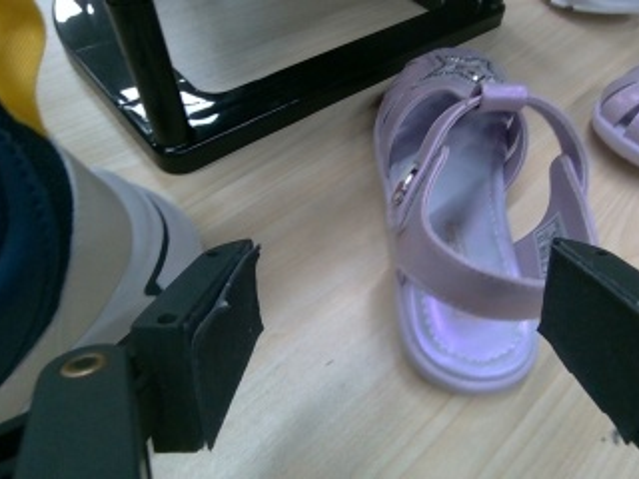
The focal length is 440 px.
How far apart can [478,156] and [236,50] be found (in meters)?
0.170

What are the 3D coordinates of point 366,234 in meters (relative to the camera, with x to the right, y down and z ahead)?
(0.022, -0.002, 0.197)

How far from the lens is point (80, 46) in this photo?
252mm

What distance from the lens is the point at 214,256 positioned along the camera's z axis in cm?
9.4

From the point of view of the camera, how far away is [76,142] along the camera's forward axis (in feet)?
0.735

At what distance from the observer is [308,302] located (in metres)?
0.177

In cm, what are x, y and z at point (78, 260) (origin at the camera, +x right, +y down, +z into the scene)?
(-6.1, 0.5, 11.6)

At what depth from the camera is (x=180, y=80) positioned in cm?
23.5

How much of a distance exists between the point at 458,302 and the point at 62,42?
0.851 feet

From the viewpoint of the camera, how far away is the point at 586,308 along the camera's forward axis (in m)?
0.078

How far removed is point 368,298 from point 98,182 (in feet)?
0.343

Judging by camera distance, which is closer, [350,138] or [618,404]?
[618,404]

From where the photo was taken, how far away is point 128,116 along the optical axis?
219mm

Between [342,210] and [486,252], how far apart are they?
68 mm

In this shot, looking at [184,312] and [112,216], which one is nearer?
[184,312]

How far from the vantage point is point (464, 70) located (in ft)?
0.616

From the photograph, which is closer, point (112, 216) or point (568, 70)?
point (112, 216)
